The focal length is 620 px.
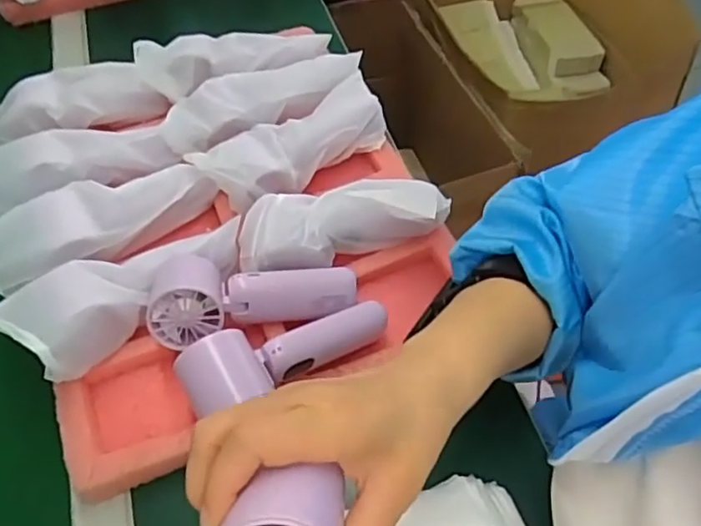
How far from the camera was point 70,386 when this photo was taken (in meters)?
0.465

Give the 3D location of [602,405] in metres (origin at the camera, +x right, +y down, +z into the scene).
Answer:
(0.126, 0.071, 0.310)

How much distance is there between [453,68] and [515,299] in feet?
2.648

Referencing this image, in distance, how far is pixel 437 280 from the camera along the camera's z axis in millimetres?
524

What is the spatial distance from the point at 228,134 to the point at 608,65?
3.652 feet

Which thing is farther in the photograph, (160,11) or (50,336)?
(160,11)

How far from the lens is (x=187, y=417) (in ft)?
1.517

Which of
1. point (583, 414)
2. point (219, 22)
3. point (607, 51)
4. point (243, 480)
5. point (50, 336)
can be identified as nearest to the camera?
point (243, 480)

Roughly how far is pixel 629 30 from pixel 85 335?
4.372ft

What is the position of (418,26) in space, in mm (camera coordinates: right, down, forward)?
(131, -455, 1197)

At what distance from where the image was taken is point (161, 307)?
439 mm

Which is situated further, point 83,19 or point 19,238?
point 83,19

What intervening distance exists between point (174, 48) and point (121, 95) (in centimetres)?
7.5

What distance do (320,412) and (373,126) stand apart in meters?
0.365

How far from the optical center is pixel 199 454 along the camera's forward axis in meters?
0.281

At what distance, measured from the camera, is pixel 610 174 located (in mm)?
325

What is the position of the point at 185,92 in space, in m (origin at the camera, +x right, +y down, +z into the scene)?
(-0.163, -0.169, 0.615)

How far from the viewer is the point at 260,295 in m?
0.467

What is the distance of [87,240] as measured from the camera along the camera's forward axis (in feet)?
1.651

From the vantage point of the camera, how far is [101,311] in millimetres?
446

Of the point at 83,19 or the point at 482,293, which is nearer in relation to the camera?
the point at 482,293

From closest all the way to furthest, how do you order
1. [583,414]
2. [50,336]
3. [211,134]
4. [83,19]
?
[583,414] → [50,336] → [211,134] → [83,19]

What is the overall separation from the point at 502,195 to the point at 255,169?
213 millimetres
